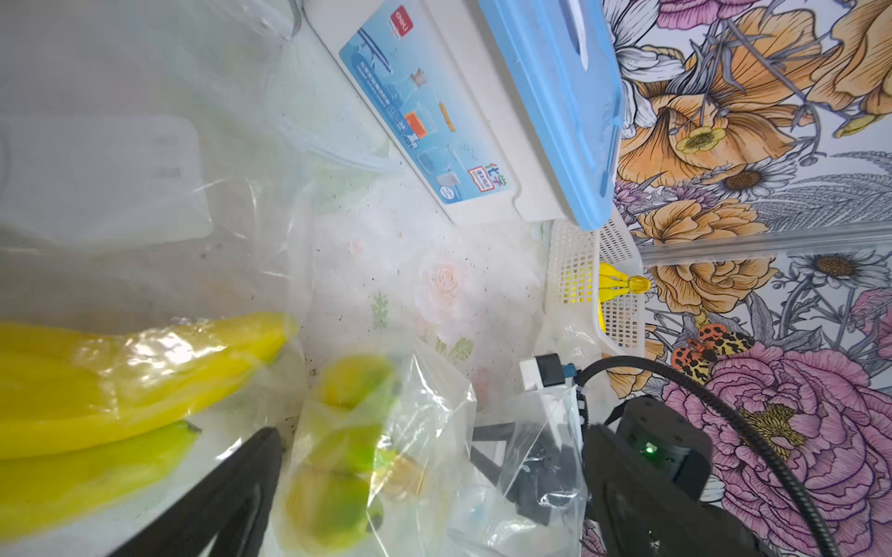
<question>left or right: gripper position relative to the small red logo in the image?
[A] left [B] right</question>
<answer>B</answer>
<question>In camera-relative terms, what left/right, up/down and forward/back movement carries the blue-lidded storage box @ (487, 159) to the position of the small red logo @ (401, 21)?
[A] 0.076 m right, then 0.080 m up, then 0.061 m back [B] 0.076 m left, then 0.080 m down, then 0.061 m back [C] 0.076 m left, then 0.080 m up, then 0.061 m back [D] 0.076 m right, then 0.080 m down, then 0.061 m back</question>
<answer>C</answer>
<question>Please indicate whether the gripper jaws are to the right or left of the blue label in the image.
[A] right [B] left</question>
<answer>A</answer>
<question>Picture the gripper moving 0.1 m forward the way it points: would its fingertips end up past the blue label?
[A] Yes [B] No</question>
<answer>B</answer>
